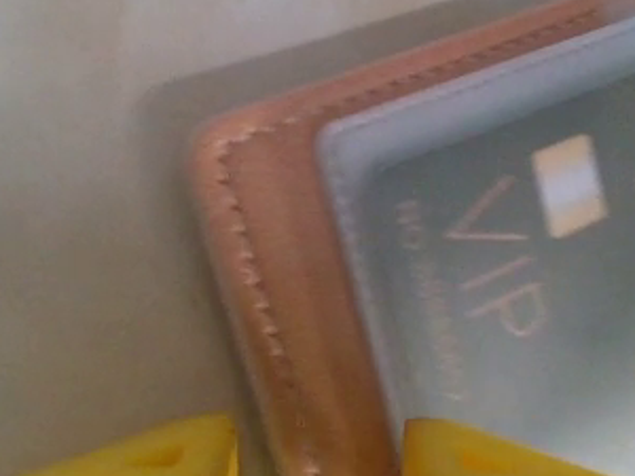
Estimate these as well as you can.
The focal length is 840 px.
- camera range to point (187, 235): 9.3cm
- the reddish-brown card holder @ (286, 339) depth: 9.5cm
- depth to point (619, 79): 10.6cm
- Distance (point (619, 79), point (43, 411)): 8.0cm
- point (9, 20) distance from lens: 8.3cm
